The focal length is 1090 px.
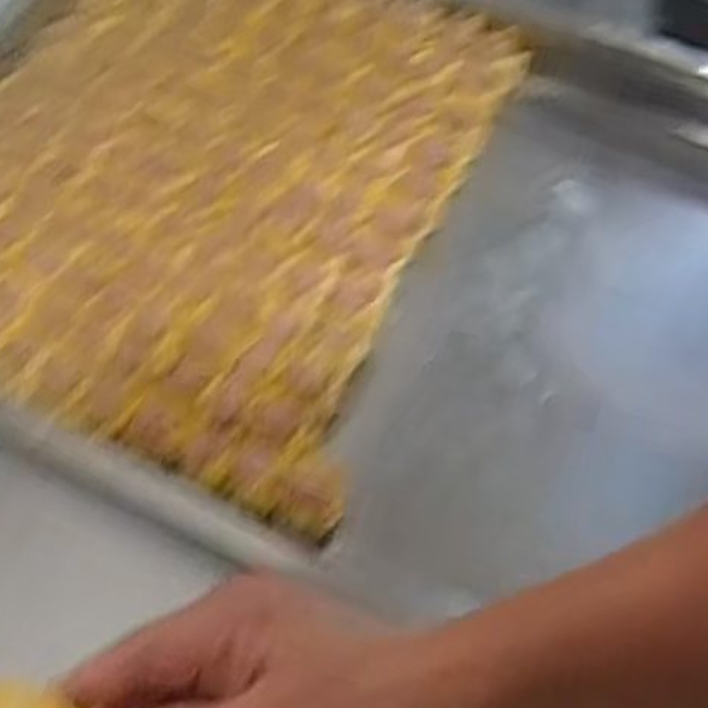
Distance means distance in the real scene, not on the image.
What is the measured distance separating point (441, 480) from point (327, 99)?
24.9 cm

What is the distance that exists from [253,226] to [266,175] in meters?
0.04

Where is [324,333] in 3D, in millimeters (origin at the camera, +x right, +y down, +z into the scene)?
(-16, -12, 607)

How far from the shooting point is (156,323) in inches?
24.10

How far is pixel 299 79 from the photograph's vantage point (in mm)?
674

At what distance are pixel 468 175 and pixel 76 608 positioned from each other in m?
0.33

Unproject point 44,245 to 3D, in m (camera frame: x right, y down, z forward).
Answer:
(-0.178, -0.063, 0.627)

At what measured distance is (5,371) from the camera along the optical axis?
1.962 ft

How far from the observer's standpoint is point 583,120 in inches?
26.83

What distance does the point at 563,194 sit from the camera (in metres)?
0.66

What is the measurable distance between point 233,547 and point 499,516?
13.9 centimetres

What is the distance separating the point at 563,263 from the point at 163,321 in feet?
0.78

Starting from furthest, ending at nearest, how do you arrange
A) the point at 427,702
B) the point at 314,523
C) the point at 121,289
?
the point at 121,289 → the point at 314,523 → the point at 427,702

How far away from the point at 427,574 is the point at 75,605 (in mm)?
181

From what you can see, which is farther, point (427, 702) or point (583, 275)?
point (583, 275)

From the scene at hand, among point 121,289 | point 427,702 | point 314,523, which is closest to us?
point 427,702

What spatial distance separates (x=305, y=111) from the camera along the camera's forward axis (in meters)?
0.67

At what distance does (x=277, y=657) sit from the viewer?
15.73 inches

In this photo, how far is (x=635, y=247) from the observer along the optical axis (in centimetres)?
65.7

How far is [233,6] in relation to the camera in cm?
69.6

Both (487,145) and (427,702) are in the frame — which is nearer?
(427,702)

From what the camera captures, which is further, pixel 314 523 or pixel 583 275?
pixel 583 275

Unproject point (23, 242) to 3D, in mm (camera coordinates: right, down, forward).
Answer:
(-190, -65, 627)
